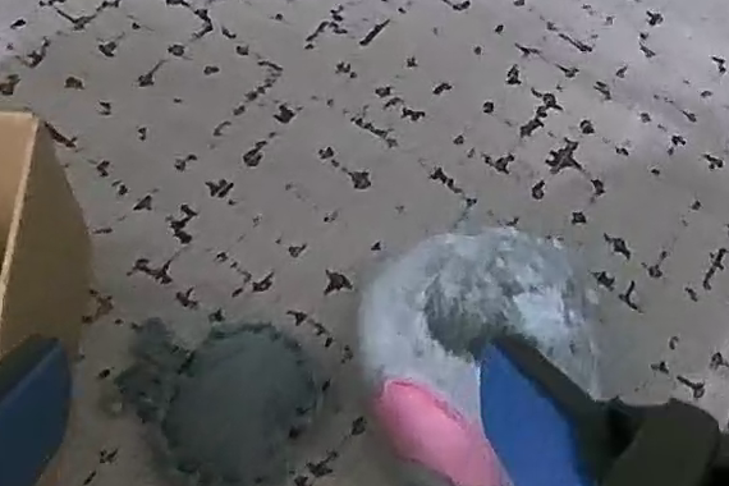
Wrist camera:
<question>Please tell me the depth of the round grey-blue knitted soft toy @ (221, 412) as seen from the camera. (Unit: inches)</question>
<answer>Roughly 12.0 inches from the viewpoint.</answer>
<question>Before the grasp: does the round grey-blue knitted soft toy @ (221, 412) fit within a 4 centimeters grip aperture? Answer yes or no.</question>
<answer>No</answer>
